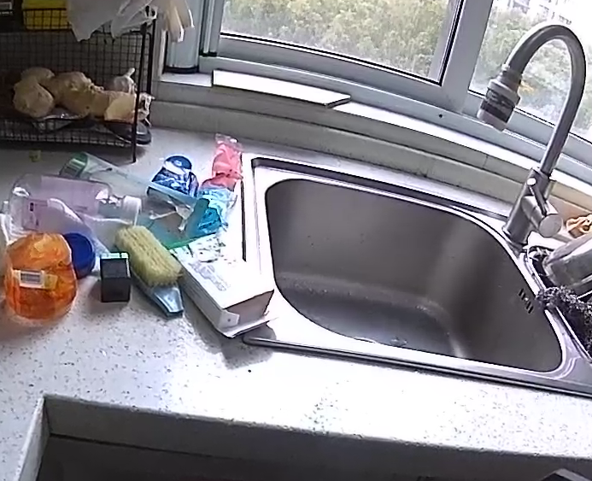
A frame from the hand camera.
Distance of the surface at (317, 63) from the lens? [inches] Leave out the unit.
36

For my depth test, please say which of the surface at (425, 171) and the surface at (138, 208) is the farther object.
surface at (425, 171)

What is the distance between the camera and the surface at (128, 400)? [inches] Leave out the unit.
14

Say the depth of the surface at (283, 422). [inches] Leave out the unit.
15

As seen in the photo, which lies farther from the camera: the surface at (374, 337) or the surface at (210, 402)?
surface at (374, 337)

